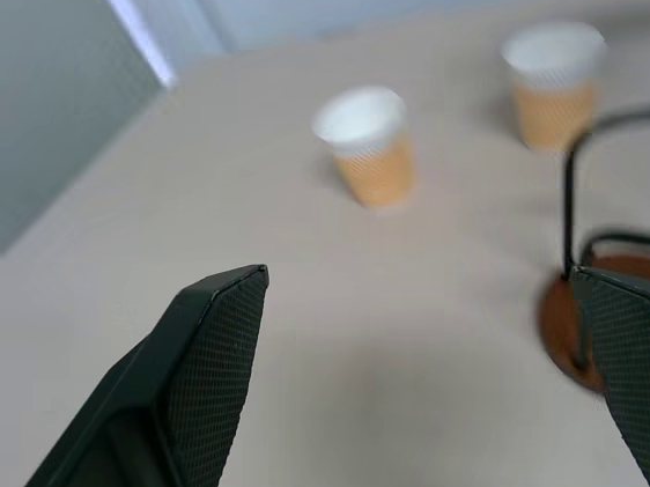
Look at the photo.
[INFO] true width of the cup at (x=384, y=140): 0.067 metres
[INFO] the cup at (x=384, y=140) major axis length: 0.104 metres
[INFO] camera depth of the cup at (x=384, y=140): 0.361 metres
